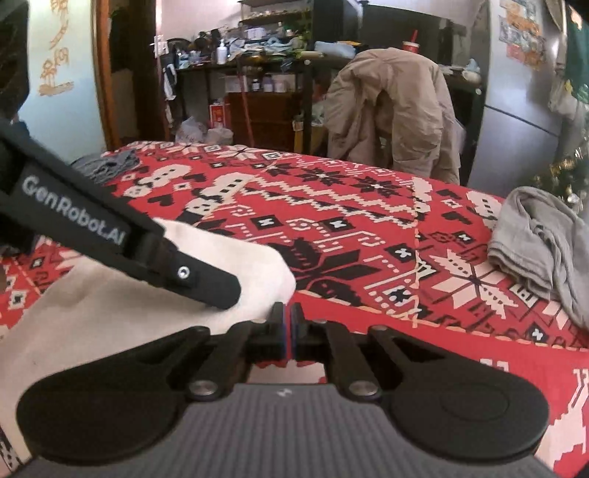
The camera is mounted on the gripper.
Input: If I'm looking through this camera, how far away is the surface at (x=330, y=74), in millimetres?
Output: 1534 millimeters
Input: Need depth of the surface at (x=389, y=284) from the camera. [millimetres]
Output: 209 millimeters
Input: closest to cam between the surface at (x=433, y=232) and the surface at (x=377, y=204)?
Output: the surface at (x=433, y=232)
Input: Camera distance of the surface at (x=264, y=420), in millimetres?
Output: 46 millimeters
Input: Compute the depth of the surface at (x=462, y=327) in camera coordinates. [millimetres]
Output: 167 millimeters
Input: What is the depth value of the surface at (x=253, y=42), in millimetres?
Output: 1587 millimeters
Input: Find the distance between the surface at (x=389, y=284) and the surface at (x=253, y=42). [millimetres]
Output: 2048 millimeters
